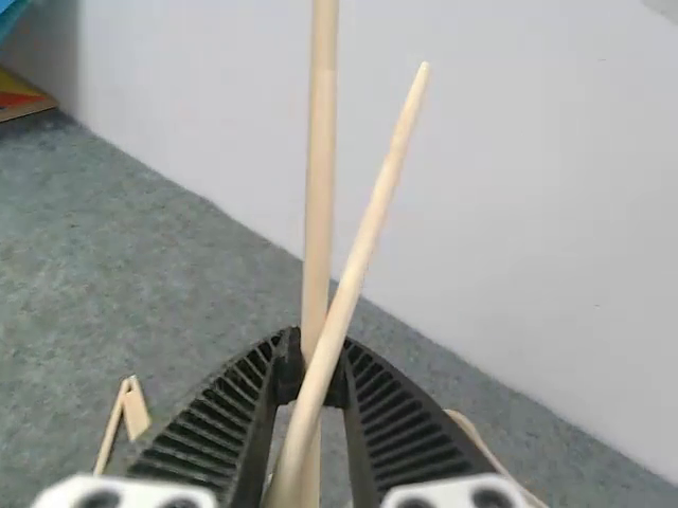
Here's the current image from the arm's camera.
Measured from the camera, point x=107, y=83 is 55 centimetres away.
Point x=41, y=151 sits 53 centimetres from the camera.
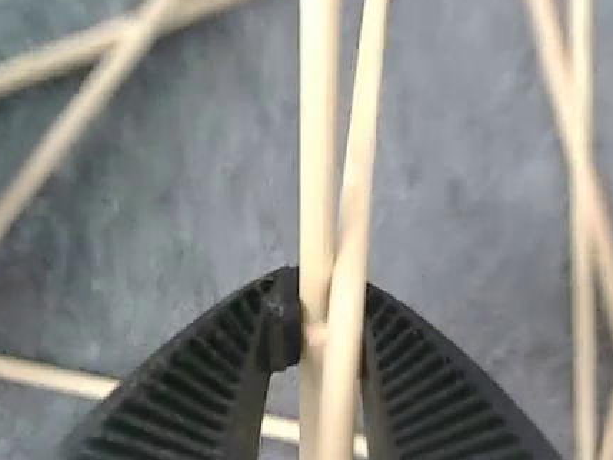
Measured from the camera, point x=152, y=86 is 21 centimetres away.
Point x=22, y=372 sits 21 centimetres from the camera.
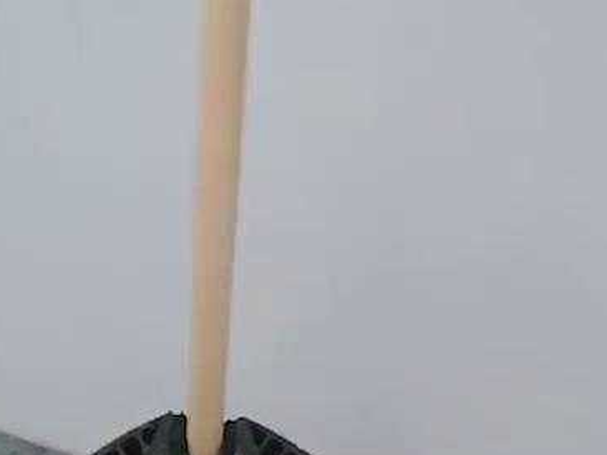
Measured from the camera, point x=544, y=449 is 40 centimetres away.
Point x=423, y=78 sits 35 centimetres from the camera.
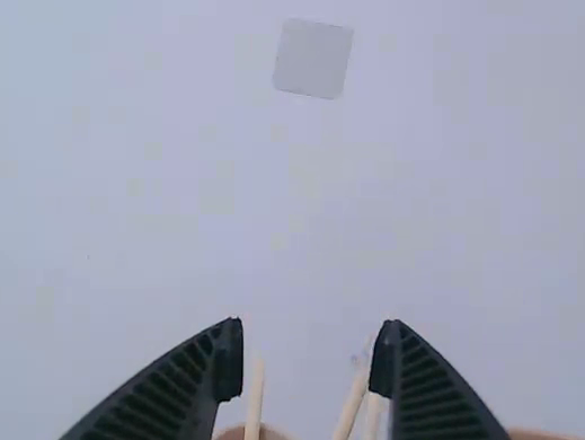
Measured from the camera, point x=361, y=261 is 41 centimetres away.
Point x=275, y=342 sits 42 centimetres from the camera.
